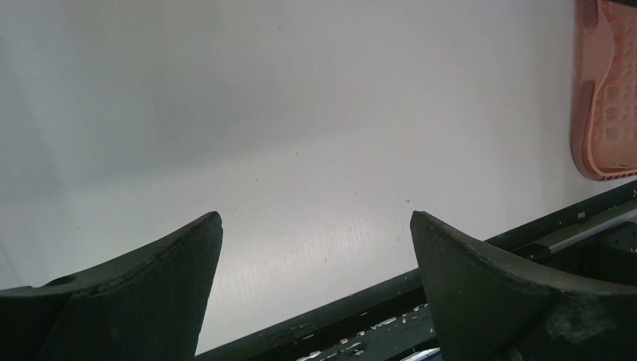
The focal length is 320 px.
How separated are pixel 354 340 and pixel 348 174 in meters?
0.154

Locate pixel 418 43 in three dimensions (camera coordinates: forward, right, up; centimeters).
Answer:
(29.3, 9.0, 12.6)

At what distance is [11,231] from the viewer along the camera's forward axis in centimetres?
19.7

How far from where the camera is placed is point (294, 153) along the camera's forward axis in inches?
10.21

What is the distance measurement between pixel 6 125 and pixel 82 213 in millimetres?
66

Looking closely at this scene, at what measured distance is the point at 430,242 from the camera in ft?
0.408

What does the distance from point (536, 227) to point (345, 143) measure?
27.5 centimetres

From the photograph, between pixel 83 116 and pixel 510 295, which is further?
pixel 83 116

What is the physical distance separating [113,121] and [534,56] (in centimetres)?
40.7

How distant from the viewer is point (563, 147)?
0.383 m

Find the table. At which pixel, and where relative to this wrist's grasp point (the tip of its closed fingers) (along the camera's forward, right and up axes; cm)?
(300, 113), offset (10.9, -1.4, 7.2)

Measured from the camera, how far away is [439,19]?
298mm

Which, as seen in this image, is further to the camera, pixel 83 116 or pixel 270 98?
pixel 270 98

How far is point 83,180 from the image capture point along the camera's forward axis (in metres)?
0.208

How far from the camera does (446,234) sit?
0.364 ft

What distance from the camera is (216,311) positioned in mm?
250

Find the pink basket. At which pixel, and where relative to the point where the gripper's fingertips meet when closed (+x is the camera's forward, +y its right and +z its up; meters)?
(605, 90), offset (0.219, 0.330, 0.123)

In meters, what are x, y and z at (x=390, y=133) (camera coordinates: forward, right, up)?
(0.291, 0.064, 0.044)

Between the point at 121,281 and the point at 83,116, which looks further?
the point at 83,116
